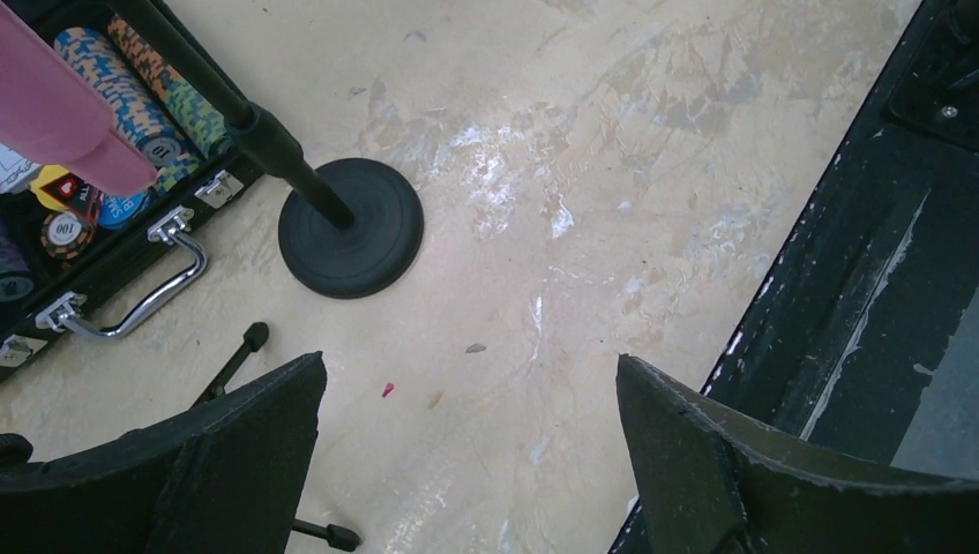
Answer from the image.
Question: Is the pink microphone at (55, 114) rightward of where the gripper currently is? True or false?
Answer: false

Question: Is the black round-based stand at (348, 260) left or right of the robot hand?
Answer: left

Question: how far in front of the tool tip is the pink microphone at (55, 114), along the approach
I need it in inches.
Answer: 2.4

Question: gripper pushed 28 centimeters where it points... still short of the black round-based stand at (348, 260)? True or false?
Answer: false

